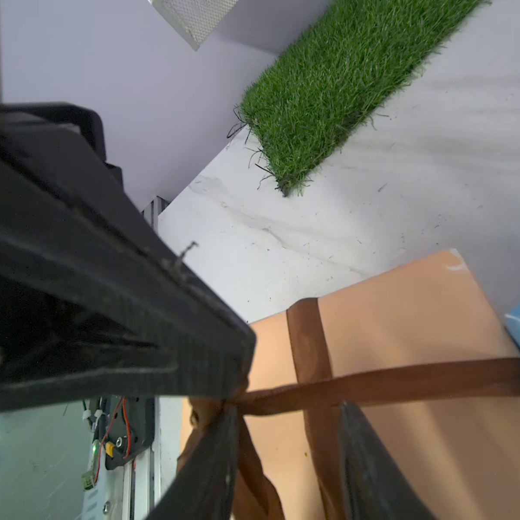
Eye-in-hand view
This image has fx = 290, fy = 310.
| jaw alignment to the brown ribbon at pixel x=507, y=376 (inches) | right by 3, then up by 0 |
